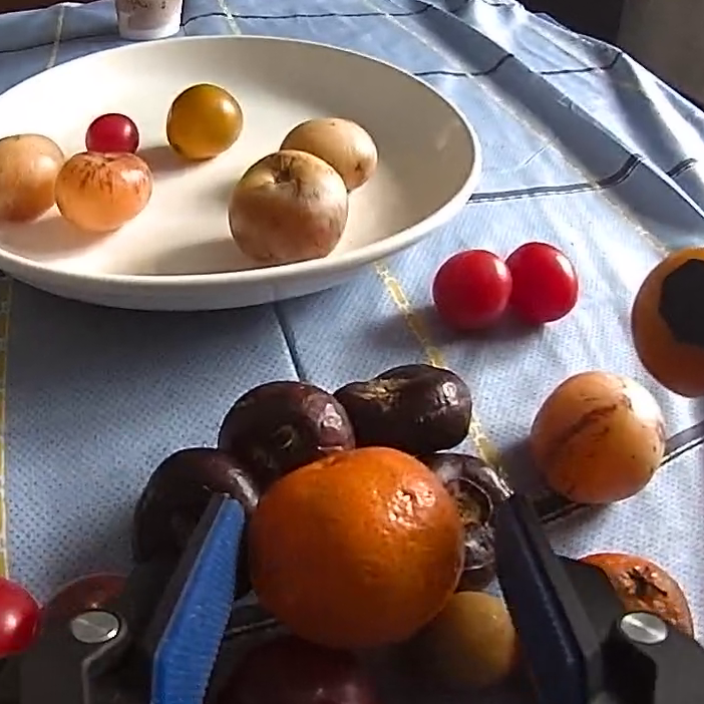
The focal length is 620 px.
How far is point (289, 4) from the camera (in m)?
0.52
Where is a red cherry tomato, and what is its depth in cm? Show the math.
Location: (540, 274)
Edges: (538, 242), (547, 322)
Apparent size = sqrt((547 - 538)^2 + (322 - 242)^2) = 81 px
Real size ≈ 3.2 cm
Depth = focal length * real size / apparent size = 620 * 3.2 / 81 = 24.5 cm
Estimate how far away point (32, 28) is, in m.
0.45
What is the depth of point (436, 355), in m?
0.23
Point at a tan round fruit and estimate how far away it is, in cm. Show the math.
Location: (339, 142)
Edges: (300, 124), (375, 169)
Apparent size = sqrt((375 - 300)^2 + (169 - 124)^2) = 87 px
Real size ≈ 3.9 cm
Depth = focal length * real size / apparent size = 620 * 3.9 / 87 = 27.8 cm
